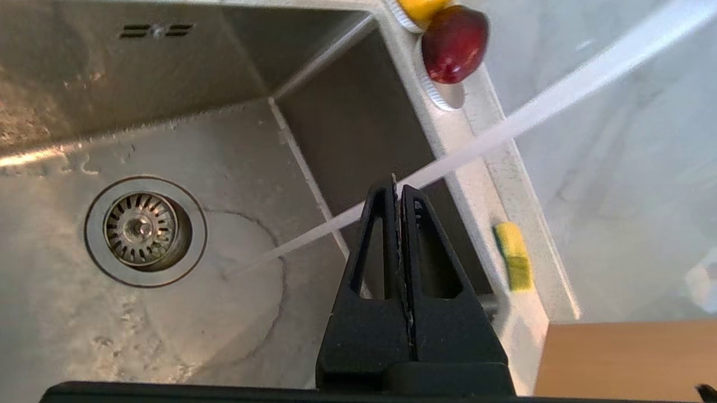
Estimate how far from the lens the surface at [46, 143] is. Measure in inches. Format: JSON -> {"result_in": 12.9}
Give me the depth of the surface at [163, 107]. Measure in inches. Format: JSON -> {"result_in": 15.4}
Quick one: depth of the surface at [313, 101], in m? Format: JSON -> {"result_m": 0.531}
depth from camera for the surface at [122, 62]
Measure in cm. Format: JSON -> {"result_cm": 27.6}
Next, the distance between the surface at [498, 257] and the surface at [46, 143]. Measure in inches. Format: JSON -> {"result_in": 20.2}
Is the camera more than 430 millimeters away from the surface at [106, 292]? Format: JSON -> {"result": false}
